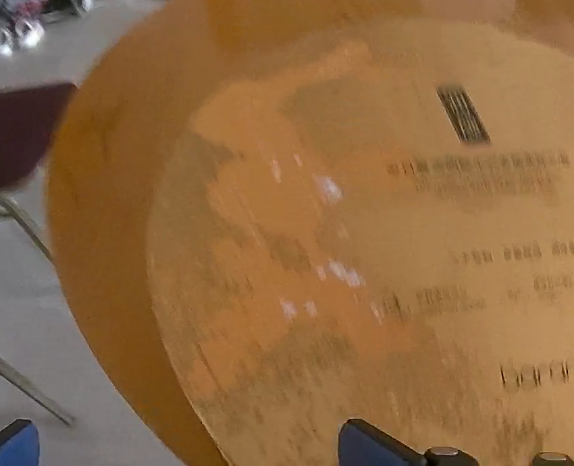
the depth at the spot at pixel (485, 1) (meters)? A rough figure will do. Leave out the unit.
Answer: 0.65
Check if the spot at pixel (182, 158) is closer to camera than the spot at pixel (433, 390).
Answer: No.
Is the camera more than 0.61 m away from the spot at pixel (91, 344)?
Answer: No.
Depth to the round wooden worktop seen at (329, 7), please. I need it in meters. A rough figure will do. Leave out the unit.
Answer: 0.63
